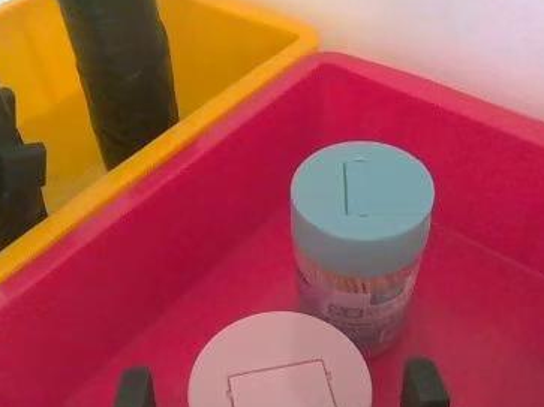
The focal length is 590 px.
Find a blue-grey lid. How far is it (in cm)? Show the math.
Position in the image: (363, 195)
Opposite edges: (292, 209), (430, 209)
Size in pixels = 430 - 292 = 138 px
Physical size: about 4.5 cm
Distance = focal length * physical size / size in pixels = 590 * 4.5 / 138 = 19.2 cm
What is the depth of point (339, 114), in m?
0.288
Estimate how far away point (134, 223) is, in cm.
23.0
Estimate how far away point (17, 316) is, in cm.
20.5
